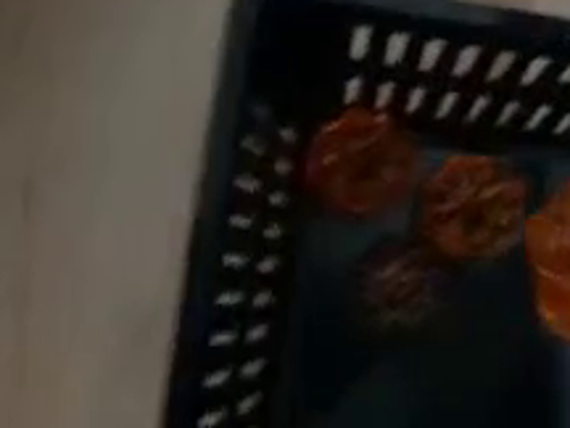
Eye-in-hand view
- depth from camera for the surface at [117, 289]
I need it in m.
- ~0.198 m
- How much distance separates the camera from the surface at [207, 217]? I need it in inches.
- ~5.8 in
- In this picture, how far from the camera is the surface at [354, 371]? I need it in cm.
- ~19.2 cm
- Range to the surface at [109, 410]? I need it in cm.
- ~19.6 cm
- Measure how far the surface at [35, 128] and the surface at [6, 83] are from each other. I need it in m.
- ~0.012 m
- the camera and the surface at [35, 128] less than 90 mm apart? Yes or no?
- No
